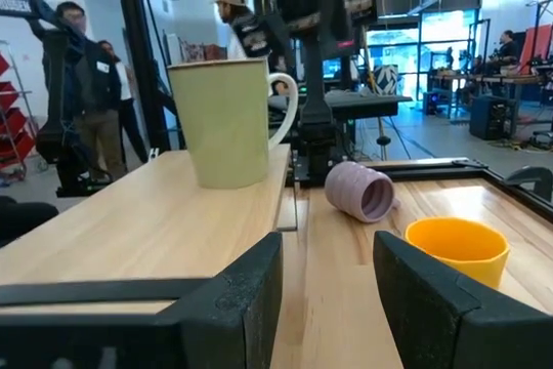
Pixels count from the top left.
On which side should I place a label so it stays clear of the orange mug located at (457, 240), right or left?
left

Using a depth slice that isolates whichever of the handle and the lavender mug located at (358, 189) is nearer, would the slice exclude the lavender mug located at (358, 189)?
yes

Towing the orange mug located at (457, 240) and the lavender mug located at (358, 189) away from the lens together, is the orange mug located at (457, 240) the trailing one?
yes

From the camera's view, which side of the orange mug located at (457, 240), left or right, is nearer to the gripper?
left

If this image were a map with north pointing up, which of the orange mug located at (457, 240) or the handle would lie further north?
the handle

